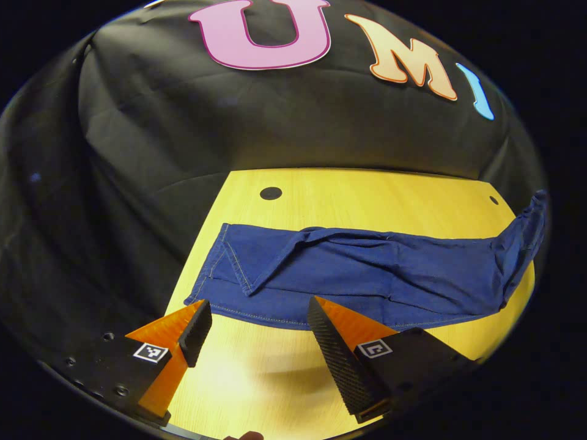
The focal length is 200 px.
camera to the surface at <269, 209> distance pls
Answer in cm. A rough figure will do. 38 centimeters
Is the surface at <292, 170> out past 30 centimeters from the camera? yes
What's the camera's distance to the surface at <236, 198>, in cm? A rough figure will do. 41 centimeters
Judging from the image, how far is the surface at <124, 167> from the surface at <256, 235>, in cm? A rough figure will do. 45 centimeters
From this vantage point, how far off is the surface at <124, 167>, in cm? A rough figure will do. 37 centimeters
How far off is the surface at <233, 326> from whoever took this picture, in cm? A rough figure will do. 19 centimeters
